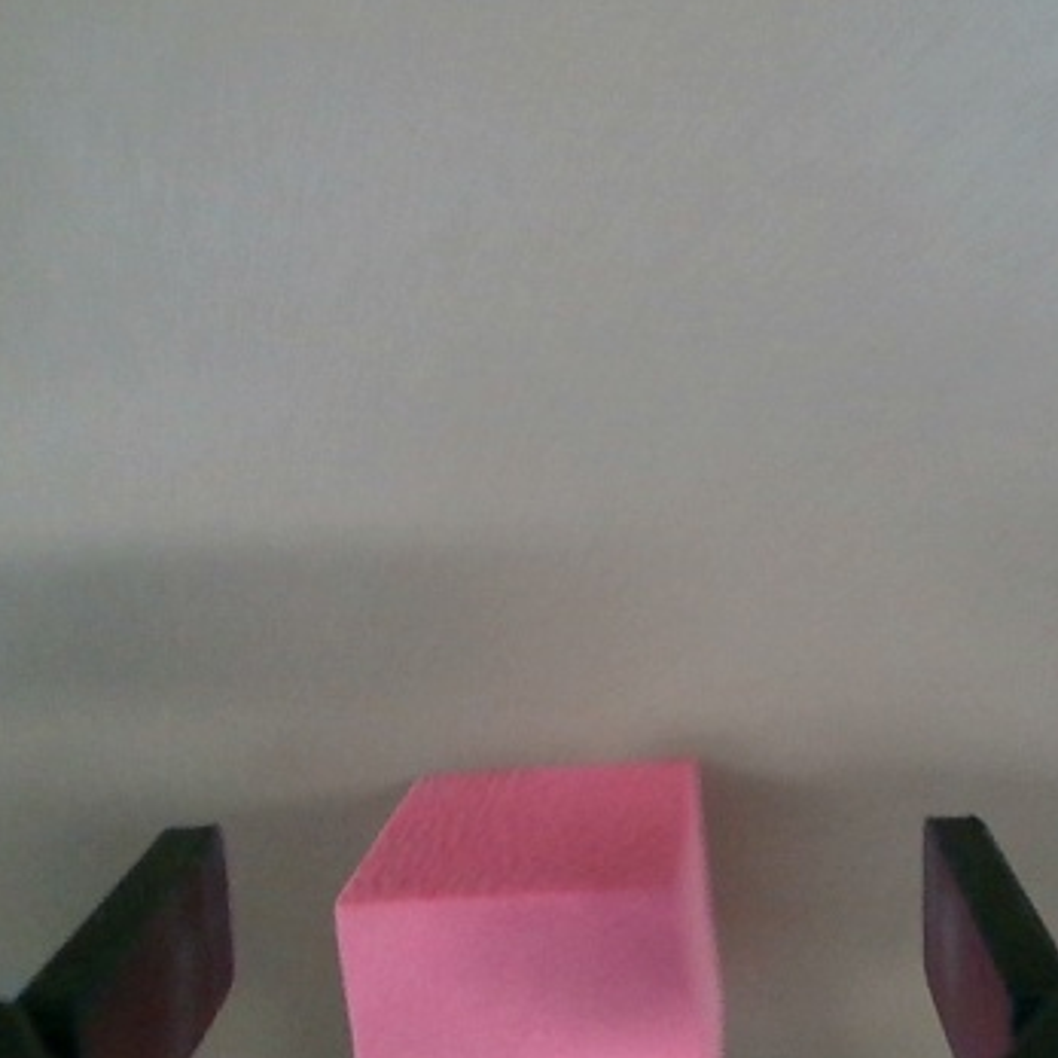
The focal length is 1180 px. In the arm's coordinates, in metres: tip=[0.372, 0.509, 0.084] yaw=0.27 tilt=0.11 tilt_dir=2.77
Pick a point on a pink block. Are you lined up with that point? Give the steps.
Pink block: pixel (525, 913)
Spot straight below the gripper: (642, 662)
Error right in the image: about -0.014 m
Error up in the image: about -0.024 m
Image right, in the arm's axes = (cos(yaw), sin(yaw)) = (cos(0.27), sin(0.27)) = (0.964, 0.267)
Image up, in the arm's axes = (-sin(yaw), cos(yaw)) = (-0.267, 0.964)
Move = error right * image right + error up * image up = -0.014 * (0.964, 0.267) + (-0.024) * (-0.267, 0.964) = (-0.007, -0.027) m
Target = tip + move = (0.372, 0.509) + (-0.007, -0.027) = (0.365, 0.482) m
Distance to move = sqrt((-0.007)^2 + (-0.027)^2) = 0.028 m
Lined up (within 0.02 m)? 0.028 >= 0.02, so no
